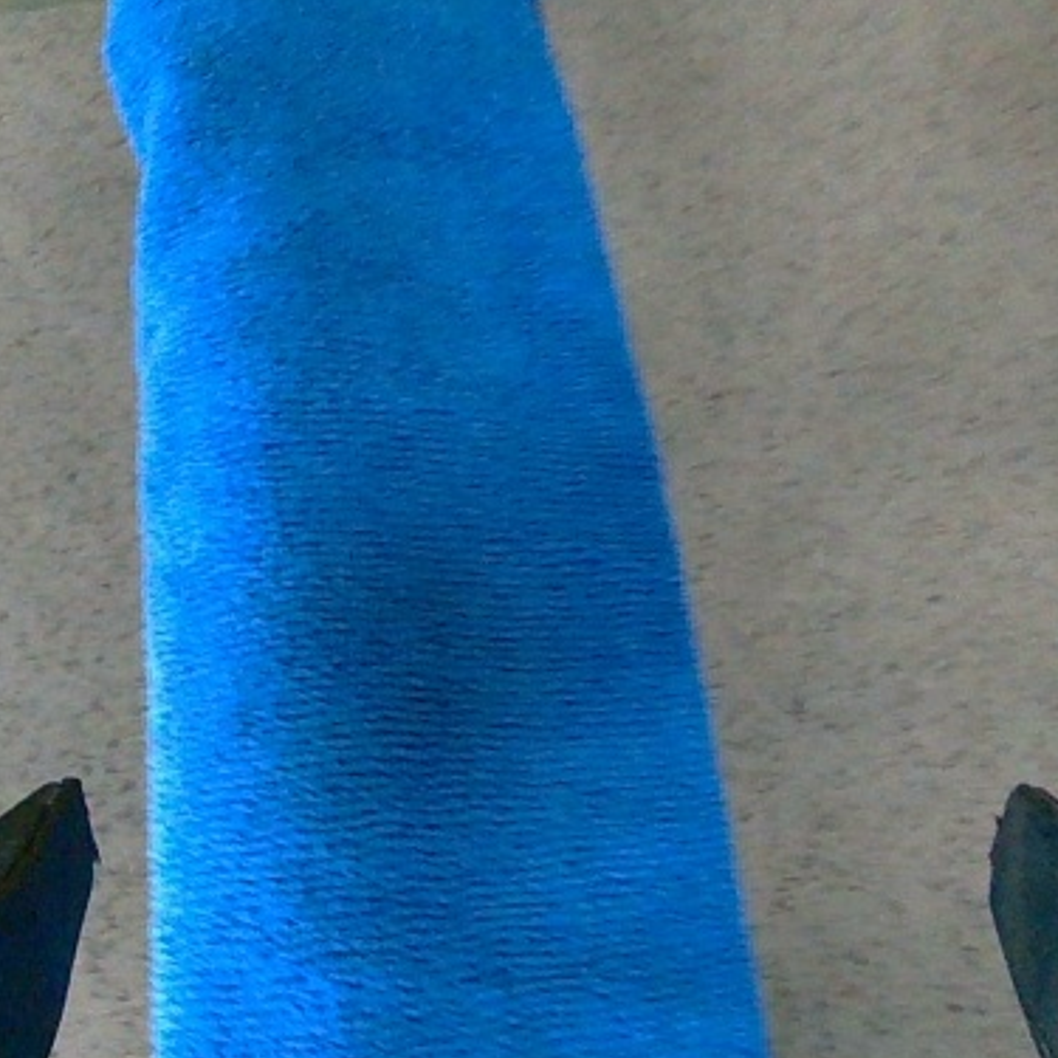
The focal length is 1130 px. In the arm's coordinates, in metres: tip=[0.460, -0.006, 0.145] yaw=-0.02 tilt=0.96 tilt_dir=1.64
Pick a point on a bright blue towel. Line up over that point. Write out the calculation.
Bright blue towel: pixel (458, 1005)
Where the gripper would land: (540, 950)
Gap right in the image ≈ -0.013 m
Gap up in the image ≈ -0.009 m
Image right, in the arm's axes = (cos(yaw), sin(yaw)) = (cos(-0.02), sin(-0.02)) = (1.000, -0.020)
Image up, in the arm's axes = (-sin(yaw), cos(yaw)) = (0.020, 1.000)
Move = gap right · image right + gap up · image up = -0.013 · (1.000, -0.020) + (-0.009) · (0.020, 1.000) = (-0.013, -0.009) m
Goal = tip + move = (0.460, -0.006) + (-0.013, -0.009) = (0.447, -0.015) m
Distance to move = √((-0.013)² + (-0.009)²) = 0.016 m
Lined up to begin with (within 0.02 m)? 0.016 < 0.02, so yes
